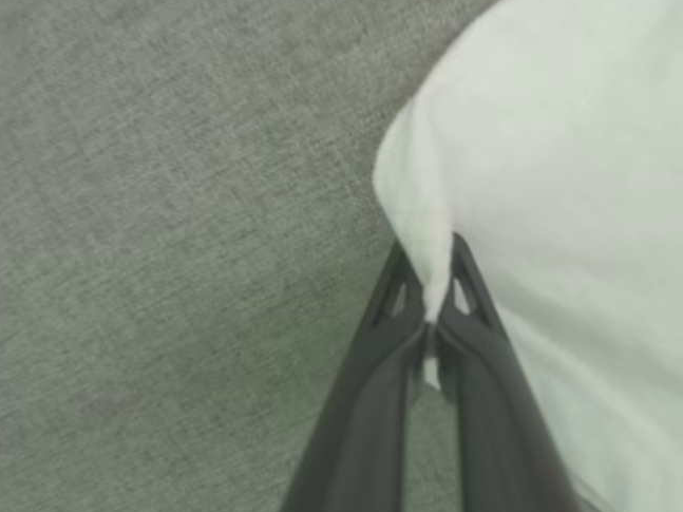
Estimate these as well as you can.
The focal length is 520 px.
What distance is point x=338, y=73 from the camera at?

10 cm

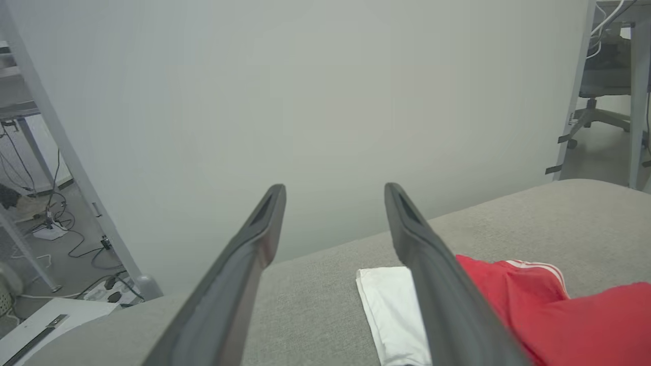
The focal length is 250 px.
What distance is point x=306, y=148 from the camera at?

54 cm

